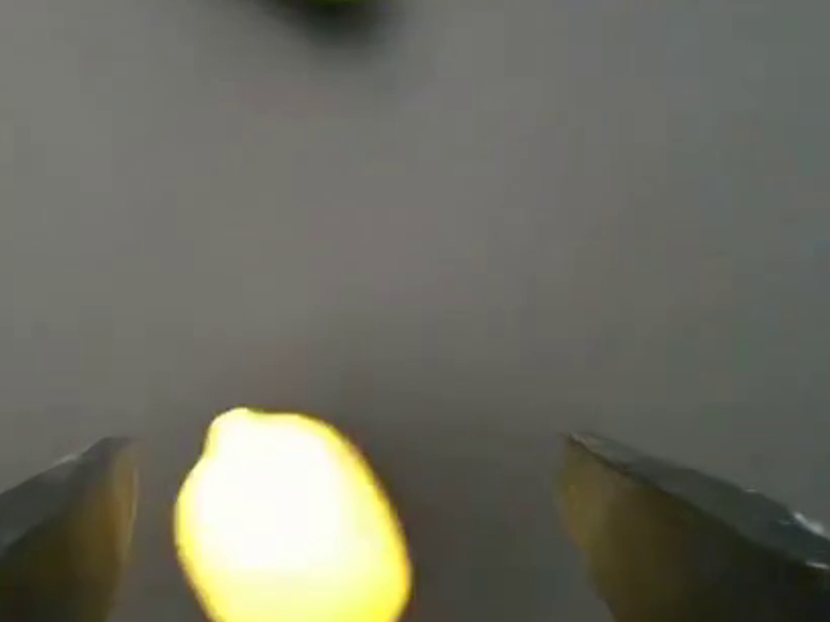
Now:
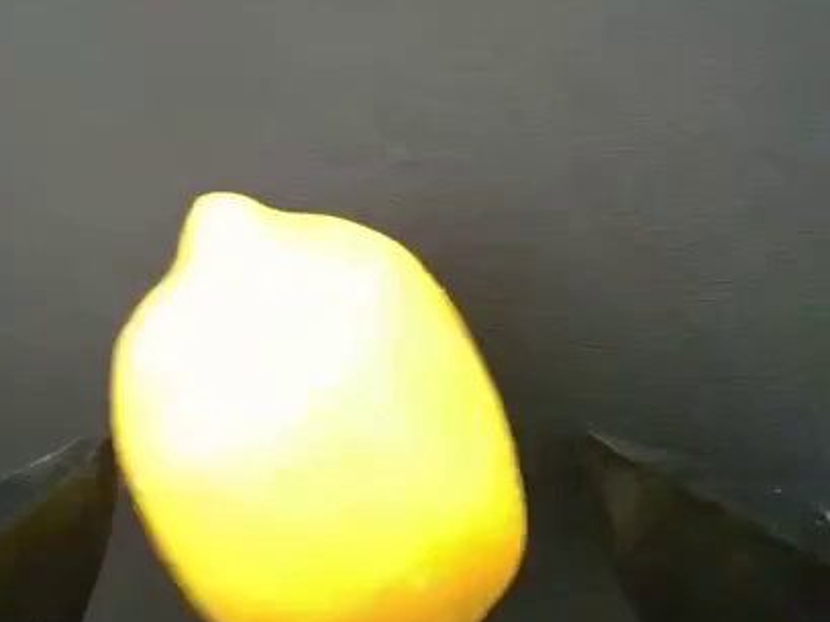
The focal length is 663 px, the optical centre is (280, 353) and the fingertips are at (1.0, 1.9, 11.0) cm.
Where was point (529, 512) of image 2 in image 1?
[415, 575]
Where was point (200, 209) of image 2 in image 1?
[221, 421]
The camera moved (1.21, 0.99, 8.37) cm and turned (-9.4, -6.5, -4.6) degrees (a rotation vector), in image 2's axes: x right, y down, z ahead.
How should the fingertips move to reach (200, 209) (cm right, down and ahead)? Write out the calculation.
In image 1: (221, 421)
Lens distortion: small
Corrected for the turn = (221, 421) rotated by (9.4, 6.5, 4.6) degrees = (296, 310)
Shift in y = 310 - 209 = 101 px
Pixels from centre = 310 - 353 = -43 px
Depth = (focal length * move down - pixels from centre * move ahead) / shift = (663 * 0.99 - (-43) * 8.37) / 101 = (656.37 - (-359.91)) / 101 = 1016.28 / 101 = 10.1 cm
Right of the camera = (x - centre x) * depth / focal length = (200 - 280) * 10.1 / 663 = -1.2 cm
Down from the camera = (y - centre y) * depth / focal length = (209 - 353) * 10.1 / 663 = -2.2 cm
From the fingertips = (right, down, depth) - fingertips = (-1.2, -2.2, 10.1) - (1.0, 1.9, 11.0) = (-2.2, -4.1, -0.9) cm
Between the fingers? no
